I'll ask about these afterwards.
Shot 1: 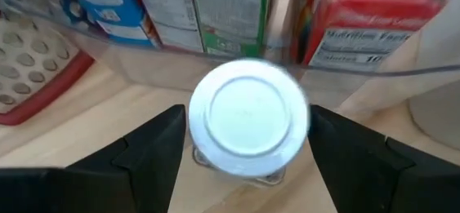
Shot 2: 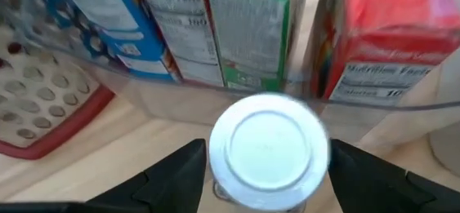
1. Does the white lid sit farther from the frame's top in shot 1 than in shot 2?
No
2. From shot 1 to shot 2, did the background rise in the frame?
No
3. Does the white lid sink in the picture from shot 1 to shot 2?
Yes
